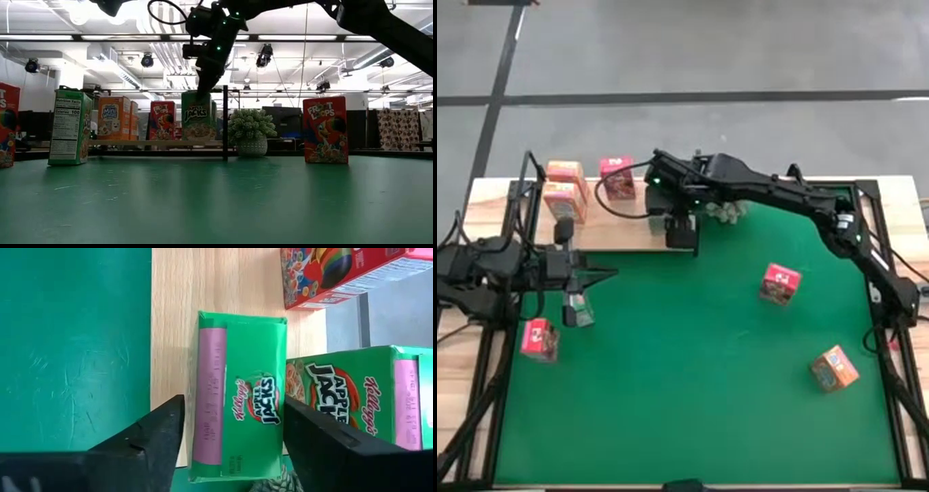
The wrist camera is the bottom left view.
**Question:** In this image, how far are the gripper's fingertips from the green cereal box at column 237, row 397?
**Answer:** roughly 26 mm

